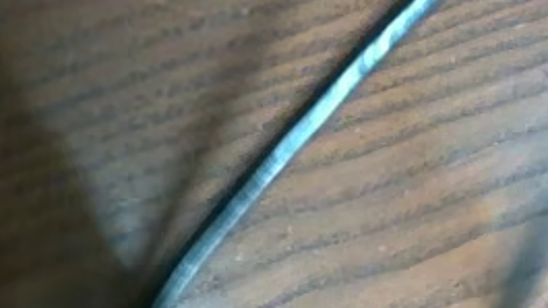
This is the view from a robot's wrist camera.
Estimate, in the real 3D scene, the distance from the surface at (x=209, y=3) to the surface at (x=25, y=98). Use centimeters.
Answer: 3.1cm
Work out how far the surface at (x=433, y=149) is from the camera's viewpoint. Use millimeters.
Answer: 130mm
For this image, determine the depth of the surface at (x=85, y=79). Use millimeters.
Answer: 93mm
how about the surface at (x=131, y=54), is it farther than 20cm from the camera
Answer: no
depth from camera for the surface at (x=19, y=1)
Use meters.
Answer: 0.087m
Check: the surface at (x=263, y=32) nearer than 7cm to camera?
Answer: no
